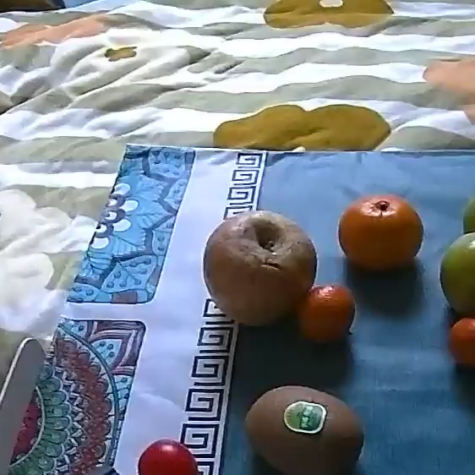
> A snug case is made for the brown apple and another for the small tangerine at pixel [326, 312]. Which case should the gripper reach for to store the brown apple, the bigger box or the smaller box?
the bigger box
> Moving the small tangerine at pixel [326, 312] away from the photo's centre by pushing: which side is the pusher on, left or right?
left
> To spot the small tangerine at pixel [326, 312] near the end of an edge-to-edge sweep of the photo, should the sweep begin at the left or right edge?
left
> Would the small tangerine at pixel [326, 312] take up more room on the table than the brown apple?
no
